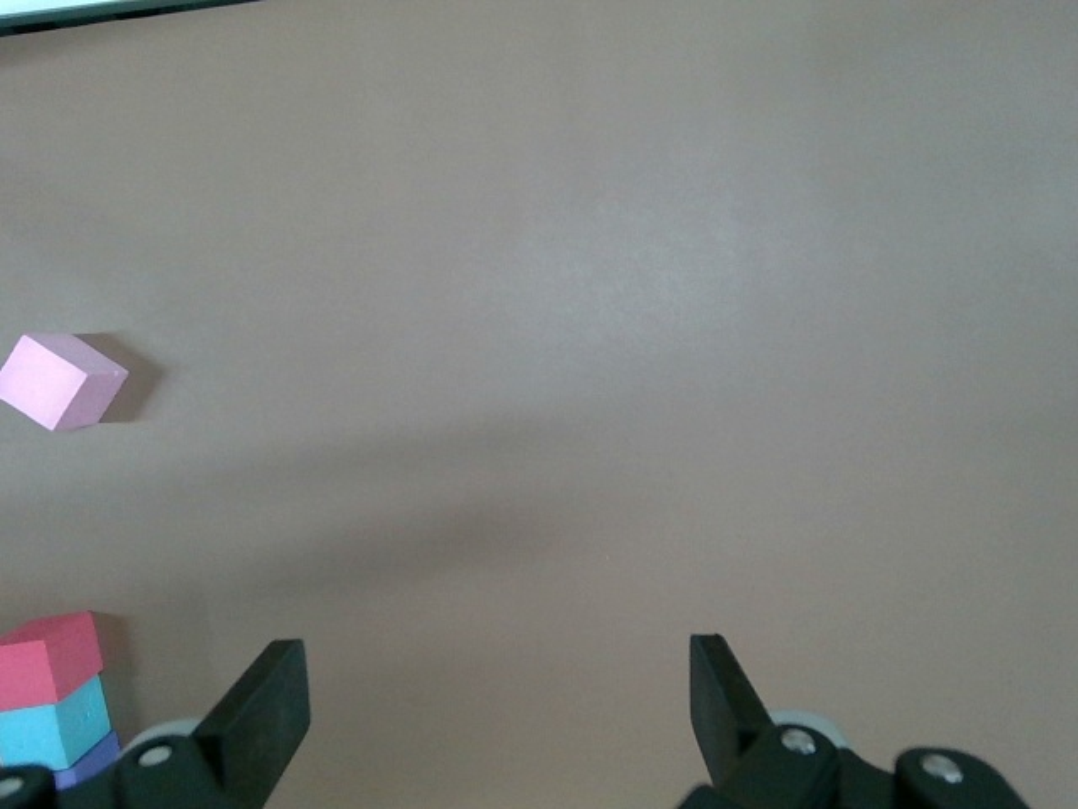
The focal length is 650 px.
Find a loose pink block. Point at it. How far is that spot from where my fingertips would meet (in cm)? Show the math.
Where the fingertips would meet: pixel (499, 644), depth ≈ 16.4 cm
Loose pink block: pixel (59, 381), depth ≈ 54.7 cm
Forward = object depth − fingertip depth = 54.7 − 16.4 = 38.3 cm
Right of the fingertips ≈ -39.8 cm
Down from the fingertips ≈ -8.1 cm
Distance = √(forward² + right² + down²) = √(38.3² + (-39.8)² + (-8.1)²) = 55.8 cm
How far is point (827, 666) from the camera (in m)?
0.63
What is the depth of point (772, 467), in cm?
61.5
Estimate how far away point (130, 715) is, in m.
0.64
